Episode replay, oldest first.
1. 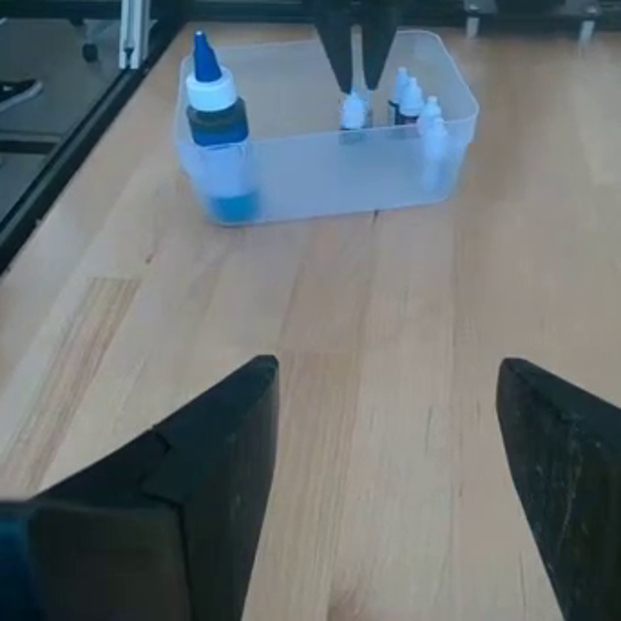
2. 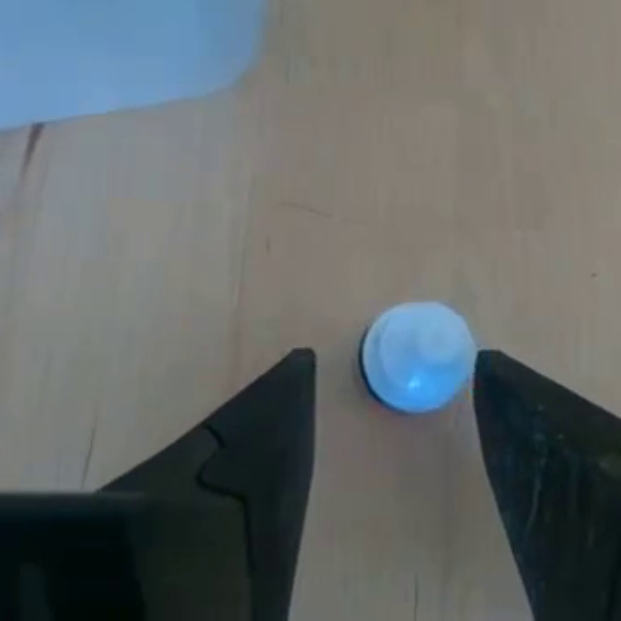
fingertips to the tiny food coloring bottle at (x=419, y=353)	10 mm
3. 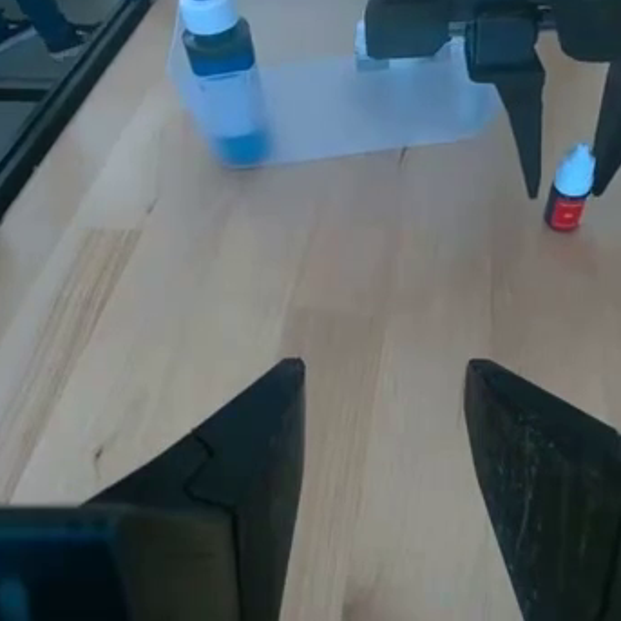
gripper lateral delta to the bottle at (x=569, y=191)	99 mm to the right
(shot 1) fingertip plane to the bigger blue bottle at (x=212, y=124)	253 mm
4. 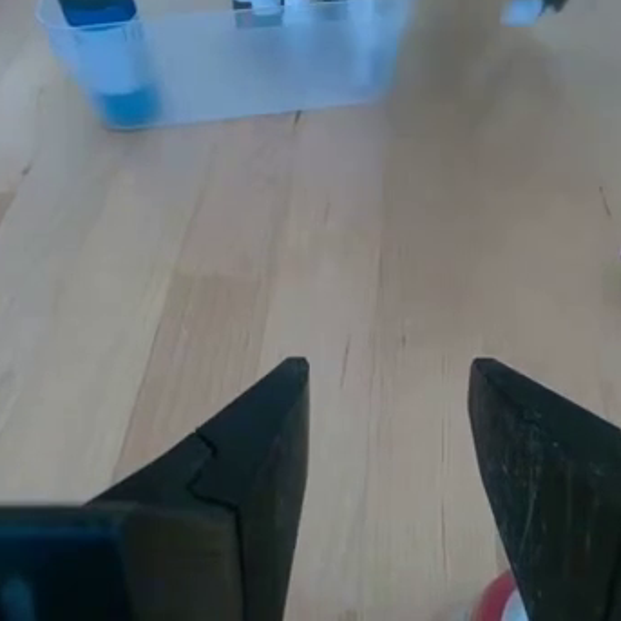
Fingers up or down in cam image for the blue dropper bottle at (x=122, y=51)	up
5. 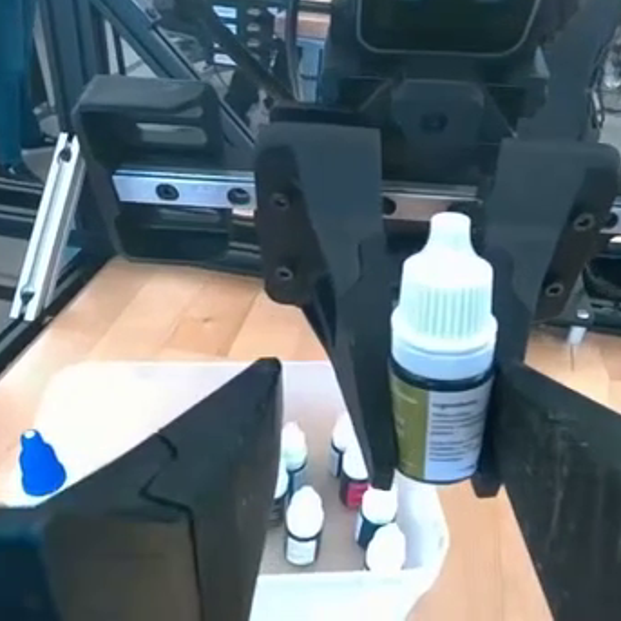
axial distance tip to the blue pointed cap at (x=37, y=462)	76 mm
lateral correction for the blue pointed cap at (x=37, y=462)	left
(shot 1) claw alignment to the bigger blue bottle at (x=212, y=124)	82 mm to the left and 28 mm up
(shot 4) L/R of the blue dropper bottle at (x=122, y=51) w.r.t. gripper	left
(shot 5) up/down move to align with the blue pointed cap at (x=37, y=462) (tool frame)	73 mm down
